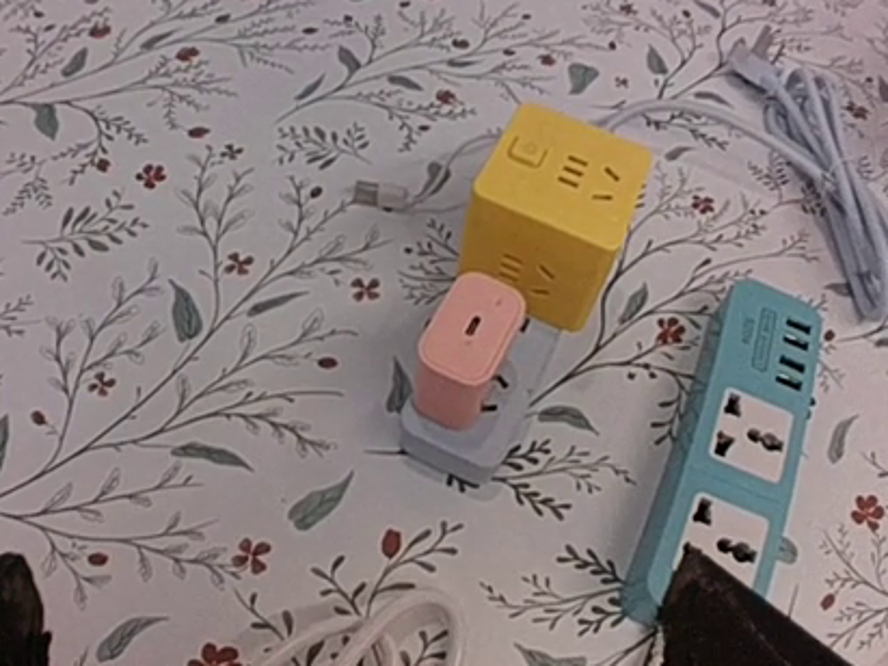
**Question:** Suppose someone at the camera is told the teal power strip at 724,500 is leftward of the yellow cube socket at 556,193. Were they told the truth?
**Answer:** No.

**Question:** Which way would a fan aimed from the teal power strip at 724,500 at the yellow cube socket at 556,193 push the air, left or right as seen by the camera?
**Answer:** Left.

